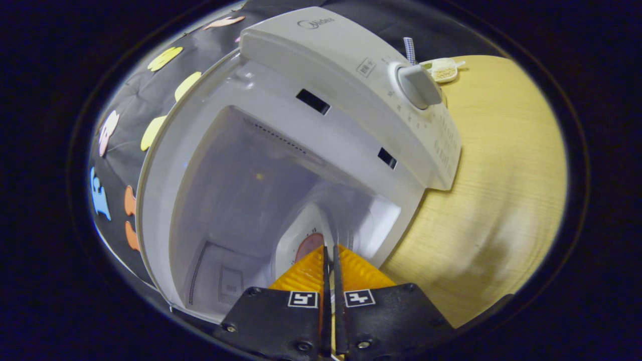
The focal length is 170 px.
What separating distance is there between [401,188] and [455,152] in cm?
8.9

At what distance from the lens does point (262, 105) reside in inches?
3.21

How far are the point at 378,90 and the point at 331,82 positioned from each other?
0.098ft

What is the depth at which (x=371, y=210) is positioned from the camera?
168 mm

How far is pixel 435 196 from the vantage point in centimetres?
16.3

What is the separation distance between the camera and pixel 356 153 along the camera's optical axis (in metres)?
0.118

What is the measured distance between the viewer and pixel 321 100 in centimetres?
9.5

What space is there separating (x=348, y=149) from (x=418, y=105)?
2.77 inches

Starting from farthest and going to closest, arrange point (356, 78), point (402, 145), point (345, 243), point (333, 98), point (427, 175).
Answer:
point (345, 243) → point (427, 175) → point (402, 145) → point (333, 98) → point (356, 78)

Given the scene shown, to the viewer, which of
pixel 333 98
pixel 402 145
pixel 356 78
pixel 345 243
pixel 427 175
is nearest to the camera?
pixel 356 78

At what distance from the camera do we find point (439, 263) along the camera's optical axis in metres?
0.118

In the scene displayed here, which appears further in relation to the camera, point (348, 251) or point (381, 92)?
point (348, 251)

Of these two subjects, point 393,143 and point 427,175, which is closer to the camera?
point 393,143

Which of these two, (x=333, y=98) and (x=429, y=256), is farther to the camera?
(x=429, y=256)

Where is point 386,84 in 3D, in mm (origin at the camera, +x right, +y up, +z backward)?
(42, 76, -81)

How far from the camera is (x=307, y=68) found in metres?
0.073

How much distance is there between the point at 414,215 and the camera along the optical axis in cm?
17.8

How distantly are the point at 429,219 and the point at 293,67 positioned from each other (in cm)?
21.3

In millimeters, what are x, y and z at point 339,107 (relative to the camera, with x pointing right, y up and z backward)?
(11, 62, -100)

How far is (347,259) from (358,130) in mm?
113

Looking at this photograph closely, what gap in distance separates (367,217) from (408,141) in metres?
0.101

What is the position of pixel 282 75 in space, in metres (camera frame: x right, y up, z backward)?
(-0.027, 0.081, -0.080)

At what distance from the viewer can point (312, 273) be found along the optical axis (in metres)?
0.093
